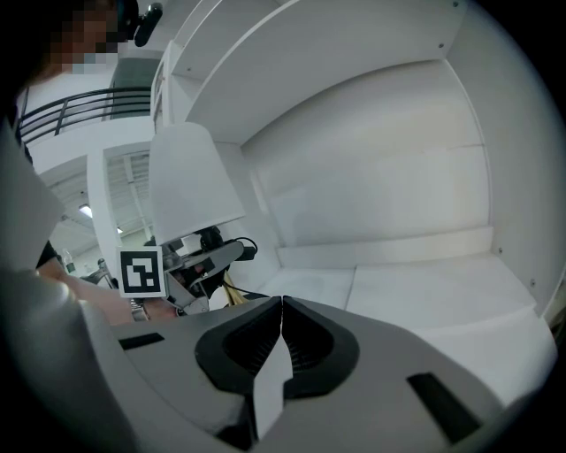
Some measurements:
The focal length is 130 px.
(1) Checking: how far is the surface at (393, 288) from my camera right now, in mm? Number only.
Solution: 226
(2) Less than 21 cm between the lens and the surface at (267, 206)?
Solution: no
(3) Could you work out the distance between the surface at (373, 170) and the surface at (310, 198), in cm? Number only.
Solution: 18.9
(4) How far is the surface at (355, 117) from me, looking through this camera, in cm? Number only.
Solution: 25.1
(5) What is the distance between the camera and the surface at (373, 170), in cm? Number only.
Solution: 27.7
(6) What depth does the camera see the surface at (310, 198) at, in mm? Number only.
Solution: 396
